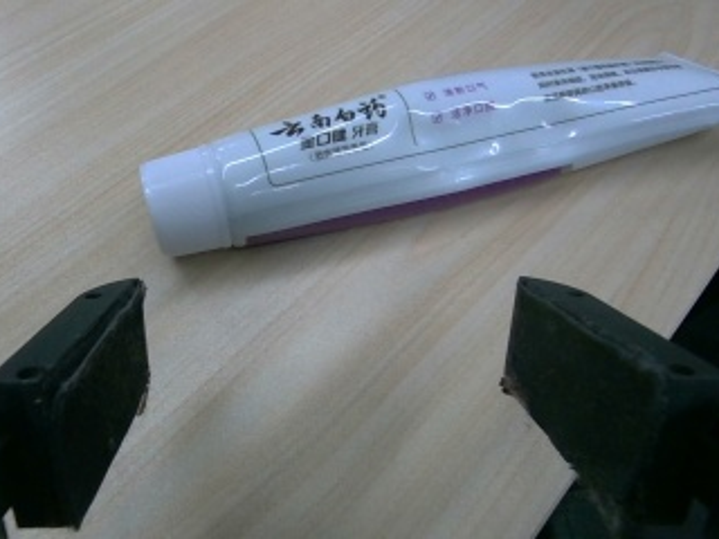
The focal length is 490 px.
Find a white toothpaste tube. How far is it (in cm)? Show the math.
Location: (374, 160)
Endpoints: (439, 79), (469, 196)
Span in pixels = √((469 − 439)² + (196 − 79)²) = 121 px
True span ≈ 3.5 cm
Distance from the camera = focal length × true span ÷ span in pixels = 490 × 3.5 ÷ 121 = 14.2 cm
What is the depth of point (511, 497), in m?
0.115
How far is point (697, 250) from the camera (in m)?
0.148
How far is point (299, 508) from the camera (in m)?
0.113
